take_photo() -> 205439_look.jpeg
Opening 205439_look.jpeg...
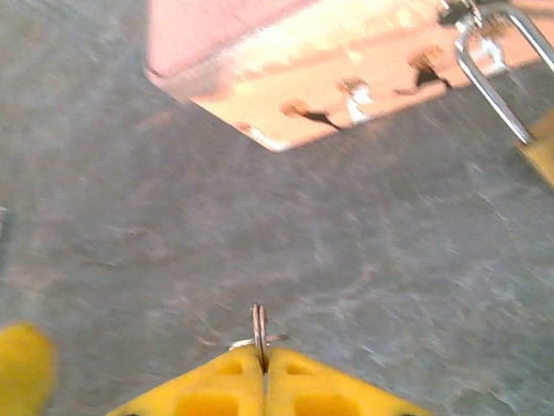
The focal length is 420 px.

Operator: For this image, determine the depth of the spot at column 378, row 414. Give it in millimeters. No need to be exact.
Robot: 65
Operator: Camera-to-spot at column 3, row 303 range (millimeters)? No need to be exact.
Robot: 362
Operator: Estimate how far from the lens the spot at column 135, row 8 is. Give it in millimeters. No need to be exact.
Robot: 358
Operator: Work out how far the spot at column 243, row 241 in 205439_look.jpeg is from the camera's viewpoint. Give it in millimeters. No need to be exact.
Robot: 236
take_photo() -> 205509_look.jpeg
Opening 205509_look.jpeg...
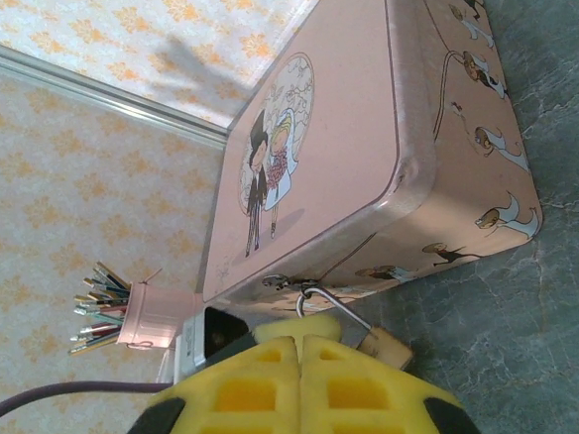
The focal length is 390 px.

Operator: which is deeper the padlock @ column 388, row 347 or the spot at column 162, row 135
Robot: spot at column 162, row 135
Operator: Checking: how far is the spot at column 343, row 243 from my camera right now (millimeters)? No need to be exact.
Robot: 179
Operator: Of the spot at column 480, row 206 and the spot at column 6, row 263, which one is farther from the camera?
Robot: spot at column 6, row 263
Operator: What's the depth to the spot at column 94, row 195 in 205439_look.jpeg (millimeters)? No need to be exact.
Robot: 324
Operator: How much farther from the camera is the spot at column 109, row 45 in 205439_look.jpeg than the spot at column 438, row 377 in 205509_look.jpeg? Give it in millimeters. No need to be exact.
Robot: 164
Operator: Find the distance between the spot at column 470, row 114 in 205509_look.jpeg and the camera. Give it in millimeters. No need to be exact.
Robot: 166
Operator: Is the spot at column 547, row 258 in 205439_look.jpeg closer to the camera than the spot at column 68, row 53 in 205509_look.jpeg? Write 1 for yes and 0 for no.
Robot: 1
